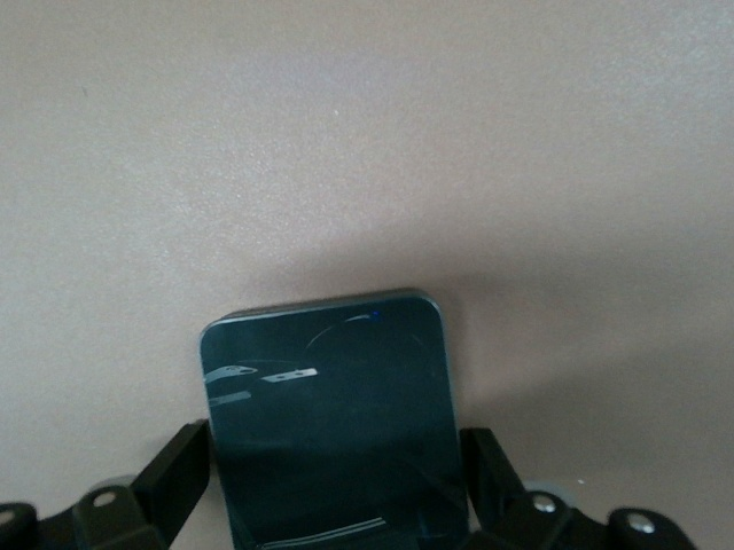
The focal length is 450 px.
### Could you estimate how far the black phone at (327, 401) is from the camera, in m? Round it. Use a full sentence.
The black phone at (327, 401) has a depth from the camera of 0.13 metres.

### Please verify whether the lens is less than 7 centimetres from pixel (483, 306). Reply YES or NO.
NO

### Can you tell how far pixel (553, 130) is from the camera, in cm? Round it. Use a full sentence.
Seen from the camera, pixel (553, 130) lies at a depth of 14 centimetres.

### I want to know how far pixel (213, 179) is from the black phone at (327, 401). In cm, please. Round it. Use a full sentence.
The 3D distance between pixel (213, 179) and the black phone at (327, 401) comes to 8 centimetres.

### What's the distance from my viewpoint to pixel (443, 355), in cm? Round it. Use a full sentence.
From the lens, pixel (443, 355) is about 13 centimetres away.

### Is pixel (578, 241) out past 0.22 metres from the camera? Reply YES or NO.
NO

